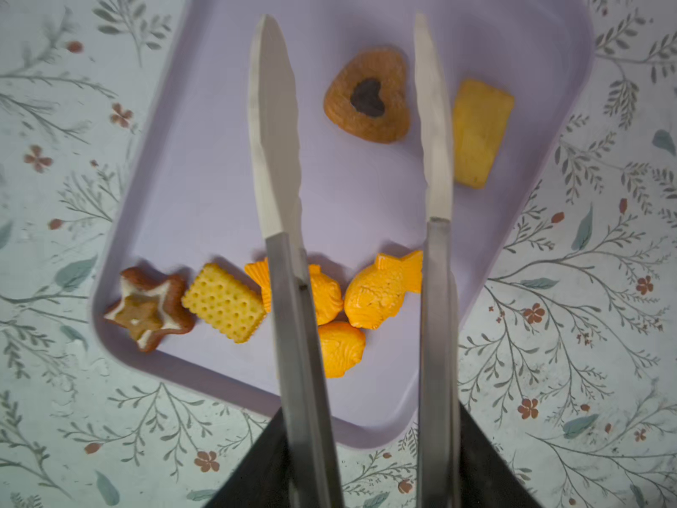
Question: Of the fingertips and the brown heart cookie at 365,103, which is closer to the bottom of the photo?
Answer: The fingertips.

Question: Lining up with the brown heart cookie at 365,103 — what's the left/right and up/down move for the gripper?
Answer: 0.6 cm left; 8.5 cm up.

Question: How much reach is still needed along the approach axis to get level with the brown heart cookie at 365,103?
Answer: 12.5 cm.

